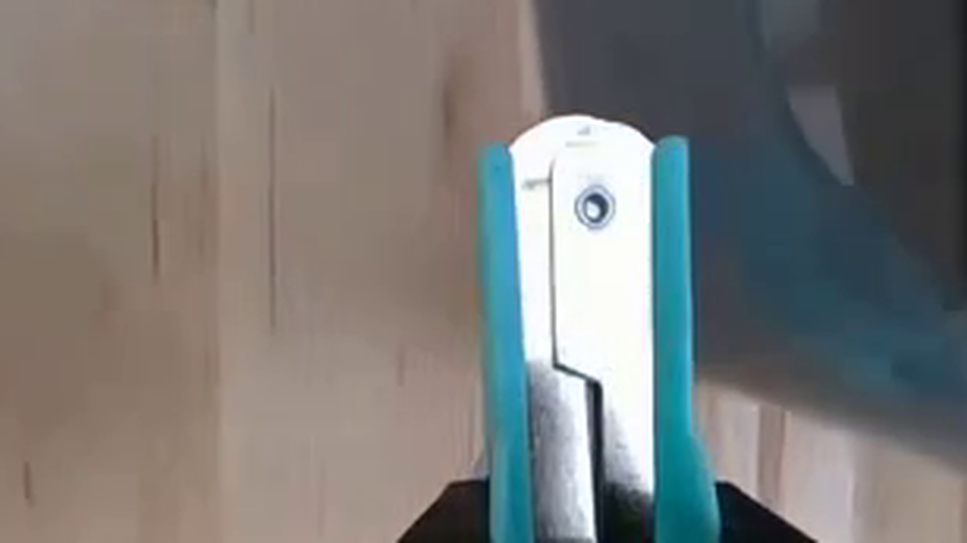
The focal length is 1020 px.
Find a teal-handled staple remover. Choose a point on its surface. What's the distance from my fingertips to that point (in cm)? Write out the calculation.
Where the fingertips would meet: at (608, 522), depth ≈ 10.9 cm
Teal-handled staple remover: at (604, 506), depth ≈ 10.4 cm
Forward = object depth - fingertip depth = 10.4 - 10.9 = -0.5 cm
Right of the fingertips ≈ -0.1 cm
Down from the fingertips ≈ -0.2 cm
Distance = √(forward² + right² + down²) = √((-0.5)² + (-0.1)² + (-0.2)²) = 0.5 cm
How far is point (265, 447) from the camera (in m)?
0.15
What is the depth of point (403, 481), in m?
0.15
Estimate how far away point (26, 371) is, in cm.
13.3
